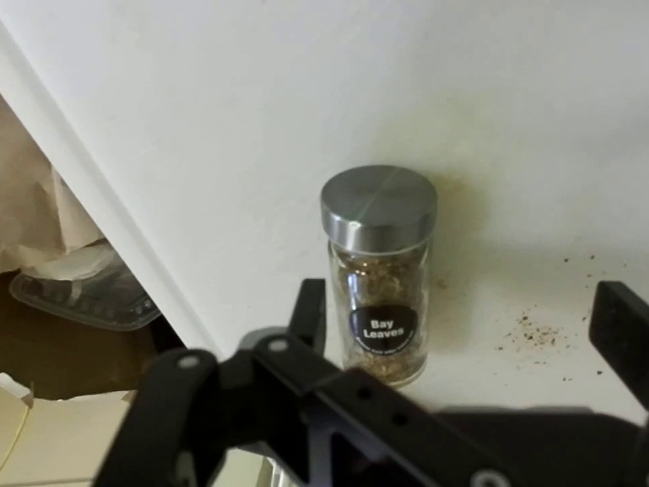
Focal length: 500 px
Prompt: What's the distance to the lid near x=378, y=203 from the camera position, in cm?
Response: The depth is 18.4 centimetres.

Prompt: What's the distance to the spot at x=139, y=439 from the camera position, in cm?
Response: Somewhere near 8.8 centimetres.

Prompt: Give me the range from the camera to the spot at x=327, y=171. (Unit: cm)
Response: The camera is 21.6 centimetres from the spot at x=327, y=171.

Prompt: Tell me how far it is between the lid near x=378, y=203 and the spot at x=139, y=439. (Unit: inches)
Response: My estimate is 4.7 inches.

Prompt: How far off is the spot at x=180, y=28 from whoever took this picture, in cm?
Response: It's about 18.8 centimetres away.

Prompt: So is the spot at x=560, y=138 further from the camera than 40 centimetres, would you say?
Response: No

